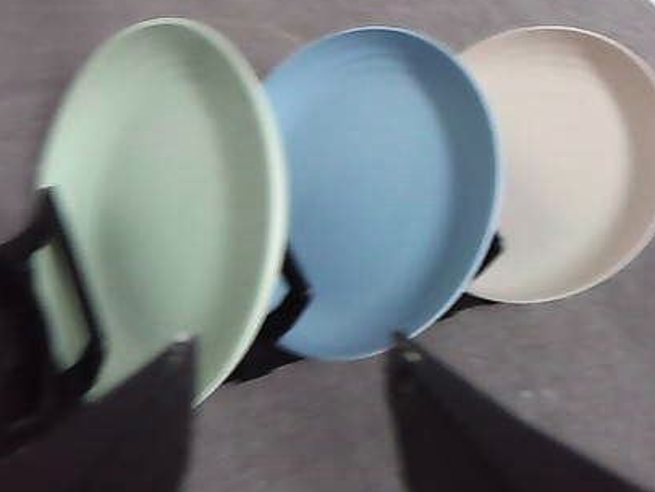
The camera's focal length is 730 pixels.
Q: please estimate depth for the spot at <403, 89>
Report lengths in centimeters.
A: 44.5 centimeters
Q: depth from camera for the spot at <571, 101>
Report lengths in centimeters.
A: 53.5 centimeters
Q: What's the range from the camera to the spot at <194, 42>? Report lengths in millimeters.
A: 358 millimeters
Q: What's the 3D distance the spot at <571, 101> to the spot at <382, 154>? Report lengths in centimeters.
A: 17.2 centimeters
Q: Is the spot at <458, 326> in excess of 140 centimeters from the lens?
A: nope
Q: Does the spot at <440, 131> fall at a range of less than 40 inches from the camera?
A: yep
